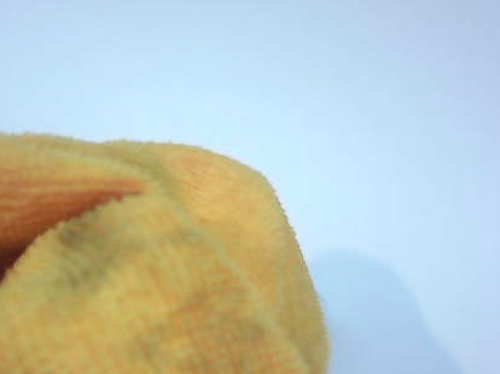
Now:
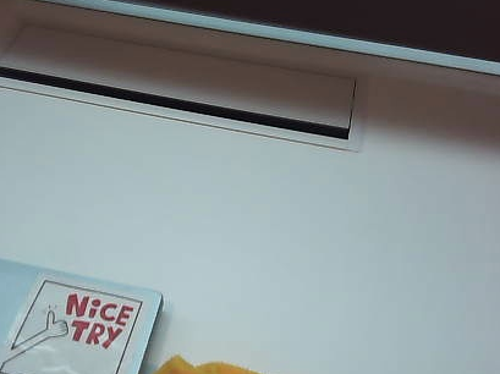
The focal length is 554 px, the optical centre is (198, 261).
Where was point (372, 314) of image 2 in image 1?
out of view
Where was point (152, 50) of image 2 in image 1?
out of view
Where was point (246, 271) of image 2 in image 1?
[475, 259]
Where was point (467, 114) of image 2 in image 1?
out of view
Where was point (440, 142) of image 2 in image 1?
out of view
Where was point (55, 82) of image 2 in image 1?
out of view
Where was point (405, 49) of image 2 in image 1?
out of view
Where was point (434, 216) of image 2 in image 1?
out of view
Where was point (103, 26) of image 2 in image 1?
out of view
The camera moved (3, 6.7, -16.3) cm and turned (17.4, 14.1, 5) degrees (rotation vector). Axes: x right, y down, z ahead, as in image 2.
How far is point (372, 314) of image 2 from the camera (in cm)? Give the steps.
In image 1: out of view, so can't triangulate
Estimated depth: about 42.9 cm
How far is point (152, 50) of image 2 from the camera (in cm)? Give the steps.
In image 1: out of view, so can't triangulate
Estimated depth: about 60.1 cm
